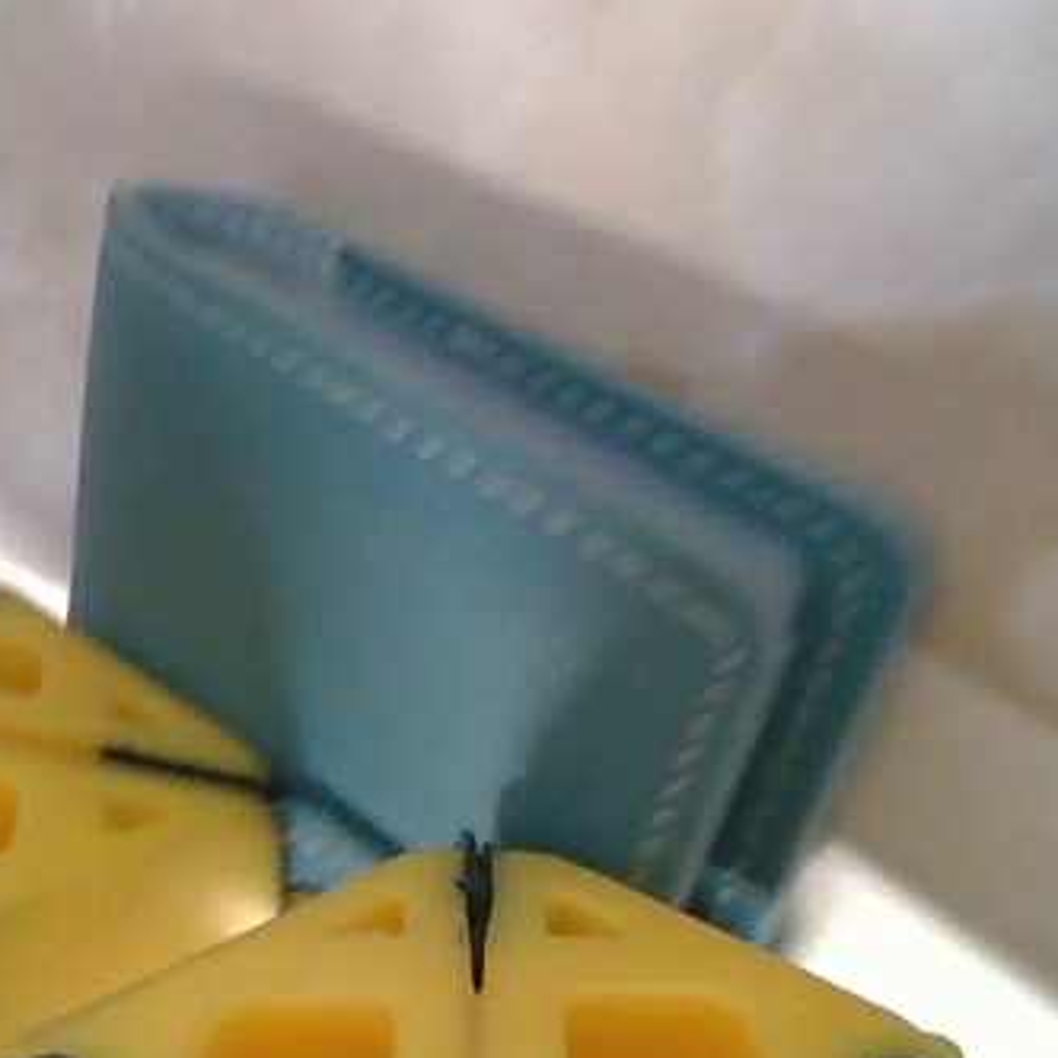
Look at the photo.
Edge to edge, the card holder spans 73 mm.
